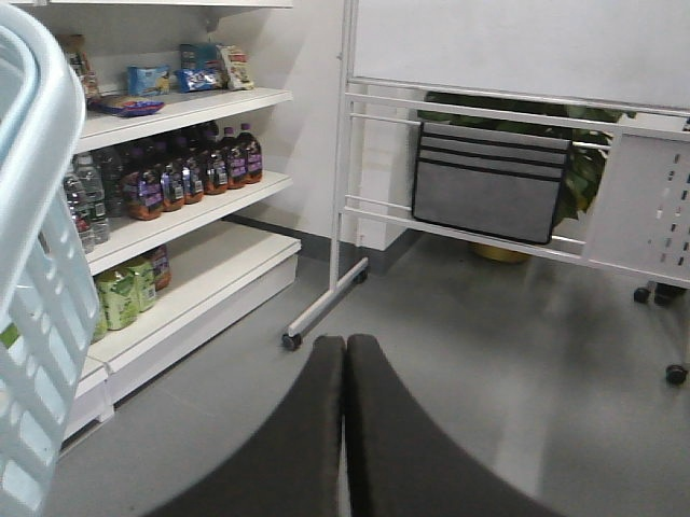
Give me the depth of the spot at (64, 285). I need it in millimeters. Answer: approx. 227 mm
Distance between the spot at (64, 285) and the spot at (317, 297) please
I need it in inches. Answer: approx. 70.2 in
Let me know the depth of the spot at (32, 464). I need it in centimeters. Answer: approx. 26.3 cm
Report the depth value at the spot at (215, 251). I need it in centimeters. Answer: approx. 192.1 cm
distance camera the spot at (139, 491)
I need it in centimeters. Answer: approx. 120.3 cm
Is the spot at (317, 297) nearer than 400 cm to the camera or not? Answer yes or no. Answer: yes
